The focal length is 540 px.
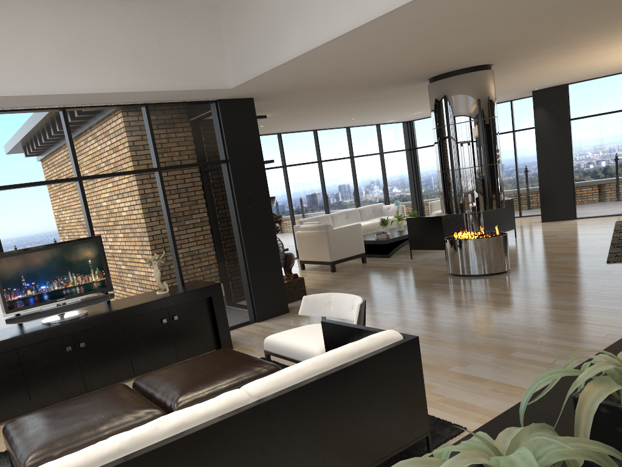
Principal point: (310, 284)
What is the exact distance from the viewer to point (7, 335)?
467 cm

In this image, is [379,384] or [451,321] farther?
[451,321]

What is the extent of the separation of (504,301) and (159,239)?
395cm

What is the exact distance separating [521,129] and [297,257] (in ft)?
19.7

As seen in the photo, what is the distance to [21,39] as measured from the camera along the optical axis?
15.0 ft

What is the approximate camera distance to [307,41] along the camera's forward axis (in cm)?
463

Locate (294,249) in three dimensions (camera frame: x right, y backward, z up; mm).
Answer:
(-374, -11991, 789)

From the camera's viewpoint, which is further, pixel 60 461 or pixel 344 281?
pixel 344 281

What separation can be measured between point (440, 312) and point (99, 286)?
360 centimetres

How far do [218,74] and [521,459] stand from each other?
5736 mm

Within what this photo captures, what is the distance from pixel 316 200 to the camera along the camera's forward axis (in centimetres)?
1226

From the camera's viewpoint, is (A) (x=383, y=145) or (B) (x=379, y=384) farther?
(A) (x=383, y=145)

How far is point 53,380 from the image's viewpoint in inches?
191

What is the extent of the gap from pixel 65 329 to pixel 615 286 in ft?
18.6

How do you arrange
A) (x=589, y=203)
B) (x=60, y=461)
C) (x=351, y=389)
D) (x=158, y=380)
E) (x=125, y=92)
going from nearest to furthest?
(x=60, y=461), (x=351, y=389), (x=158, y=380), (x=125, y=92), (x=589, y=203)

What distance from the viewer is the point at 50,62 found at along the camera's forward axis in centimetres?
473

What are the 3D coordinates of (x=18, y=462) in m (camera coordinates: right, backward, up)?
(-1.59, -2.91, -0.96)

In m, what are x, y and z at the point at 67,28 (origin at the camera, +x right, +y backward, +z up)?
(-2.18, -4.79, 2.29)

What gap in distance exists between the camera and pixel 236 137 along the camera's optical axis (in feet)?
21.2

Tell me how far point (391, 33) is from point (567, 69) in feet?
17.9

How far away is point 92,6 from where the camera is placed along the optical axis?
490 cm

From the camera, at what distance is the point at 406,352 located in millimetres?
2832

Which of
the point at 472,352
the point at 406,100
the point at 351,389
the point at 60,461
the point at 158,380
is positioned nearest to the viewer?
the point at 60,461
